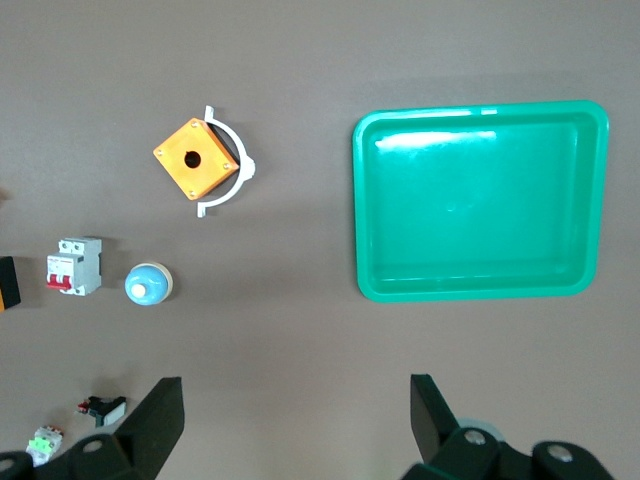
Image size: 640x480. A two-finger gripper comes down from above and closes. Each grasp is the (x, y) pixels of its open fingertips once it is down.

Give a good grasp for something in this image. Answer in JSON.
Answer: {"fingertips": [[134, 259], [168, 304]]}

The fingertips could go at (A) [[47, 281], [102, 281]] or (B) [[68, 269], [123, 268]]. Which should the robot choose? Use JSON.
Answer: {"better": "A", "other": "finger_hits_object"}

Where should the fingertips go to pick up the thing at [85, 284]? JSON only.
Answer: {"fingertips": [[72, 235], [73, 296]]}

